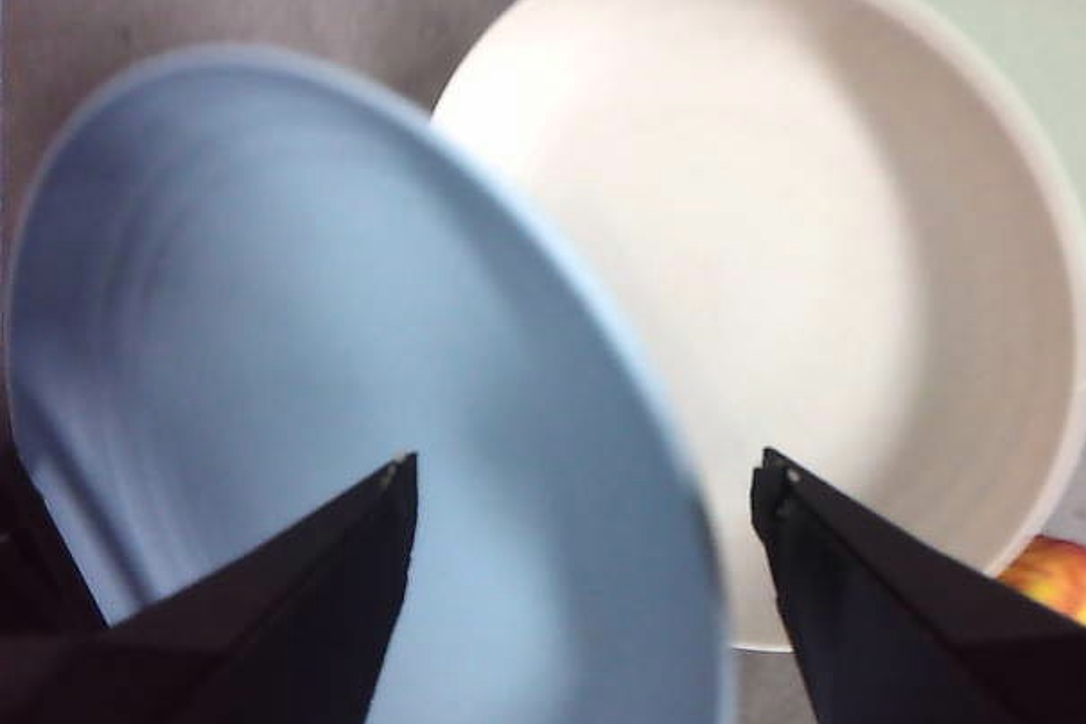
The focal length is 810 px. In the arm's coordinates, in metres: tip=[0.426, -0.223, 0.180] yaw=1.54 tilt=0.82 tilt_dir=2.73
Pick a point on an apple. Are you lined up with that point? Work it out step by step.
Apple: pixel (1059, 573)
Where the gripper would land, going straight down: (494, 524)
Gap right in the image: about 0.239 m
Gap up in the image: about -0.001 m
Image right, in the arm's axes = (cos(yaw), sin(yaw)) = (cos(1.54), sin(1.54)) = (0.031, 1.000)
Image up, in the arm's axes = (-sin(yaw), cos(yaw)) = (-1.000, 0.031)
Move = gap right * image right + gap up * image up = 0.239 * (0.031, 1.000) + (-0.001) * (-1.000, 0.031) = (0.008, 0.239) m
Target = tip + move = (0.426, -0.223) + (0.008, 0.239) = (0.434, 0.016) m
Distance to move = sqrt(0.008^2 + 0.239^2) = 0.239 m
Lined up (within 0.02 m)? 0.239 >= 0.02, so no
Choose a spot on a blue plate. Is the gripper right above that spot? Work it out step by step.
Blue plate: pixel (277, 293)
Where the gripper would land, going straight down: (494, 524)
Gap right in the image: about -0.052 m
Gap up in the image: about 0.053 m
Image right, in the arm's axes = (cos(yaw), sin(yaw)) = (cos(1.54), sin(1.54)) = (0.031, 1.000)
Image up, in the arm's axes = (-sin(yaw), cos(yaw)) = (-1.000, 0.031)
Move = gap right * image right + gap up * image up = -0.052 * (0.031, 1.000) + 0.053 * (-1.000, 0.031) = (-0.055, -0.050) m
Target = tip + move = (0.426, -0.223) + (-0.055, -0.050) = (0.371, -0.273) m
Distance to move = sqrt((-0.055)^2 + (-0.050)^2) = 0.074 m
Lined up (within 0.02 m)? 0.074 >= 0.02, so no
